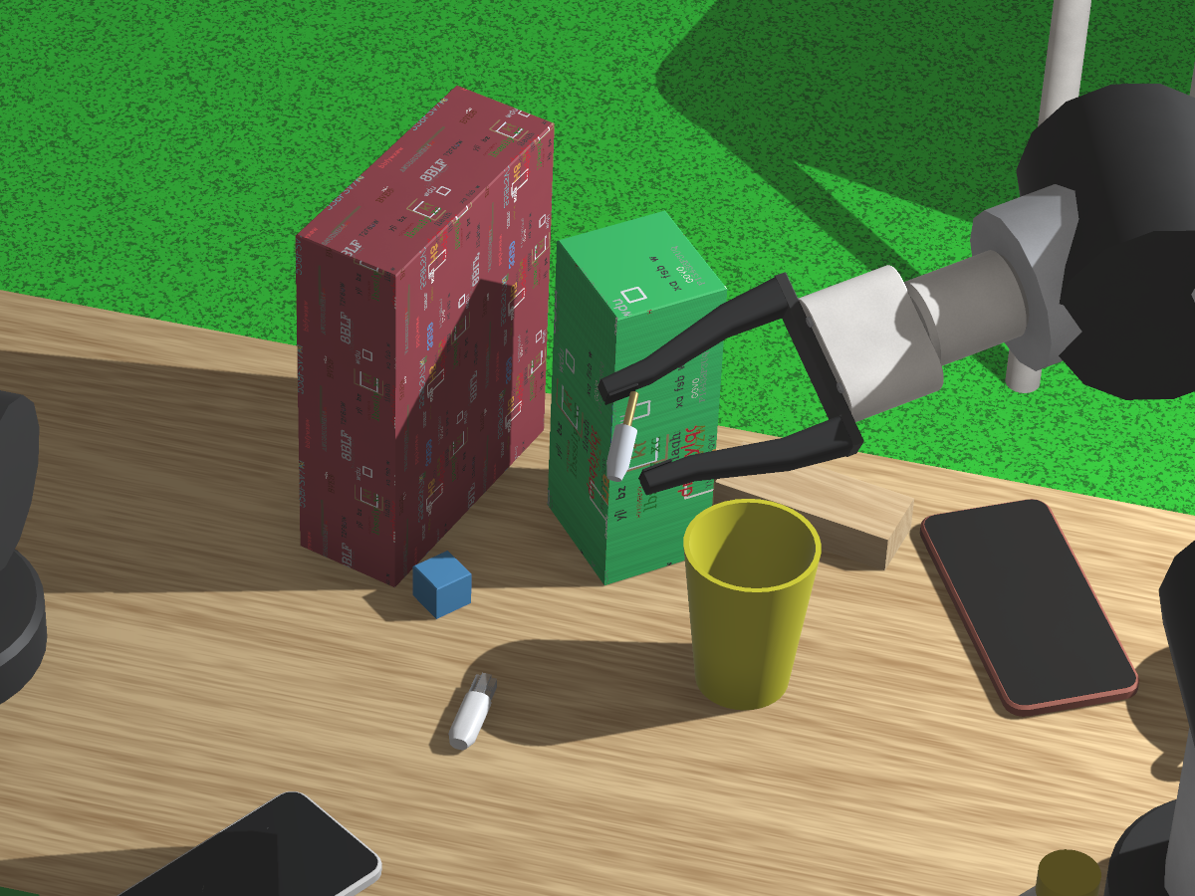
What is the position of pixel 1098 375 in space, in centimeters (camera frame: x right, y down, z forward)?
(23.2, -3.3, 197.7)

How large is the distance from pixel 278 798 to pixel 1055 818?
40.6 cm

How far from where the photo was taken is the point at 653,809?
7.343 feet

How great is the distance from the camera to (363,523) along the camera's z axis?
7.675 feet

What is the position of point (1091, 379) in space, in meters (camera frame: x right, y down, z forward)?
(0.229, -0.032, 1.979)

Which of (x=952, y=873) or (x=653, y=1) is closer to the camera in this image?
(x=952, y=873)

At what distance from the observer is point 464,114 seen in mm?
2317

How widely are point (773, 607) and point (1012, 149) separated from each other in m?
1.518

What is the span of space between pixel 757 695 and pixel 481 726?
14.9 cm

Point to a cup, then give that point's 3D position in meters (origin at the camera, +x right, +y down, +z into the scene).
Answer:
(748, 597), at (0.079, 0.078, 2.227)

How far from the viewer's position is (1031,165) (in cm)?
201.4

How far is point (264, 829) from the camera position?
86.88 inches

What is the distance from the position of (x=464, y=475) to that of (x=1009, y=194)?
4.423 ft

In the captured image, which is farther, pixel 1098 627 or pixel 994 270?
pixel 1098 627

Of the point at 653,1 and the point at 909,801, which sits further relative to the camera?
the point at 653,1

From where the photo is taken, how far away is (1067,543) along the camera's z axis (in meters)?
2.393

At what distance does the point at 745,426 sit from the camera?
3405mm

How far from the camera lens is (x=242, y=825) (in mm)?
2208
